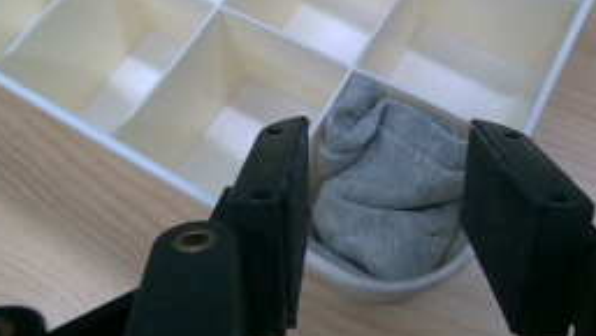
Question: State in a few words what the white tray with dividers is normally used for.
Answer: Sorting and storing small items

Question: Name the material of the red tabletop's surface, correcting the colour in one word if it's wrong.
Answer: Beige

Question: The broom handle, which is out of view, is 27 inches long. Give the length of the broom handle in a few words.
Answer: 27 inches

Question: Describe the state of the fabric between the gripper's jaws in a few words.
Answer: Bunched up

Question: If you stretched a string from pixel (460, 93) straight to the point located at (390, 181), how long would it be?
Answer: 7.5 cm

